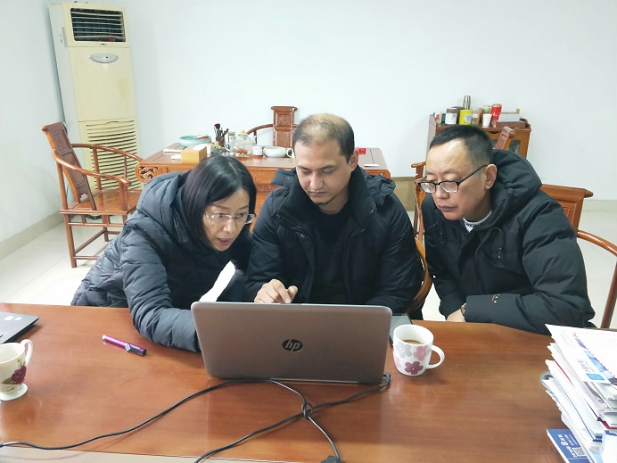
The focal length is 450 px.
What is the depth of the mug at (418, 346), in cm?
94.6
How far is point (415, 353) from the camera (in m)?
0.904
